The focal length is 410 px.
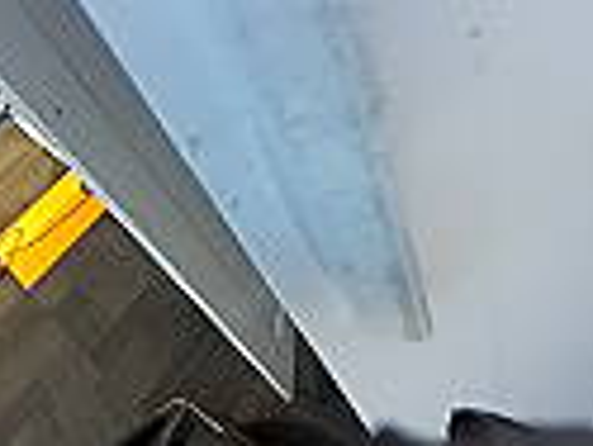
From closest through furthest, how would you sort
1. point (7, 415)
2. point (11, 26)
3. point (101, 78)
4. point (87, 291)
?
point (11, 26)
point (101, 78)
point (7, 415)
point (87, 291)

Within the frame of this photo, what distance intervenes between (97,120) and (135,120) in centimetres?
8.8

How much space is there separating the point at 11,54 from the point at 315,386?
0.974 m

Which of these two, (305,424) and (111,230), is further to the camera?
(111,230)

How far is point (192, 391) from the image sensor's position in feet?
3.857

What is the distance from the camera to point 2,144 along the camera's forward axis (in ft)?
9.678

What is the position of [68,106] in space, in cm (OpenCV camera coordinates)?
(-27.5, -14.1, 47.5)

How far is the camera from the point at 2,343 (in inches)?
60.86

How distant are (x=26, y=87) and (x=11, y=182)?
2.560 metres

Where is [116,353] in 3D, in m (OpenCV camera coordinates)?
(-0.610, 0.442, 1.342)

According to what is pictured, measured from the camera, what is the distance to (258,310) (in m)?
0.950

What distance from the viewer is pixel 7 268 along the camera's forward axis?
73.86 inches

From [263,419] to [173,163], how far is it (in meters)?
0.729

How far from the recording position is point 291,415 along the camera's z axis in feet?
3.470

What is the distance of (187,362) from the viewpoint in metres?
1.240

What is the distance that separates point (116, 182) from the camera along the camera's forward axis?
544 millimetres

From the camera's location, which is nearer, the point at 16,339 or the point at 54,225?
the point at 16,339
